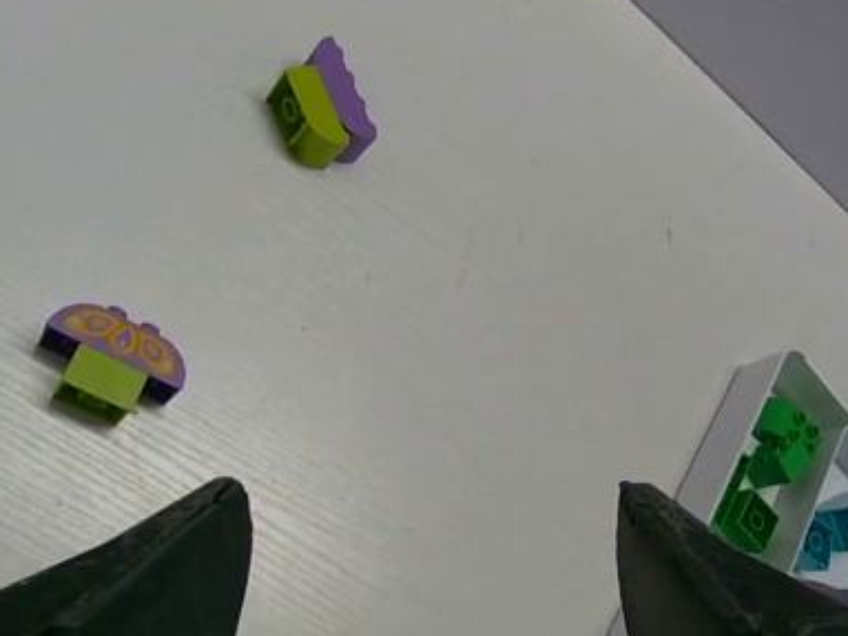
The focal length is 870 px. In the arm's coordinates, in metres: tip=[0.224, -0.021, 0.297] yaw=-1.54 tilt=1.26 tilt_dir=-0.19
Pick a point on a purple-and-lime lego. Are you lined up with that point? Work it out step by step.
Purple-and-lime lego: pixel (328, 56)
Where the gripper would land, going straight down: (85, 608)
Offset right in the picture ≈ 0.078 m
Offset up in the picture ≈ 0.293 m
Picture right, in the arm's axes = (cos(yaw), sin(yaw)) = (cos(-1.54), sin(-1.54)) = (0.031, -1.000)
Picture up, in the arm's axes = (-sin(yaw), cos(yaw)) = (1.000, 0.031)
Move = offset right × picture right + offset up × picture up = 0.078 × (0.031, -1.000) + 0.293 × (1.000, 0.031) = (0.295, -0.069) m
Goal = tip + move = (0.224, -0.021) + (0.295, -0.069) = (0.519, -0.090) m
Distance to move = √(0.295² + (-0.069)²) = 0.303 m
Lined up (within 0.02 m)? 0.303 ≥ 0.02, so no
